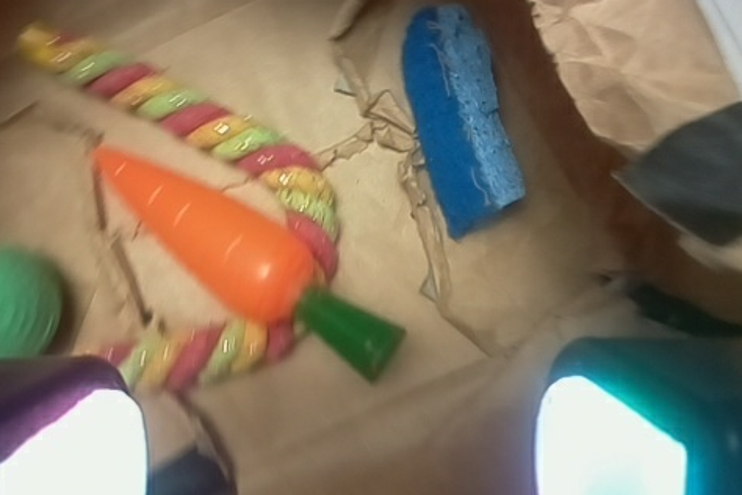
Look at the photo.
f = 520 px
Prompt: Along its longest axis, how long is the blue sponge located at <462, 116> (centimeters)? No need to be exact.
Response: 7 centimetres

Prompt: Find the true width of the blue sponge located at <462, 116>. Report lengths in centimeters. No need to be exact.
Response: 3 centimetres

Prompt: How far is the carrot located at <210, 234> to the blue sponge located at <462, 116> (centimeters)? No need to be exact.
Response: 9 centimetres

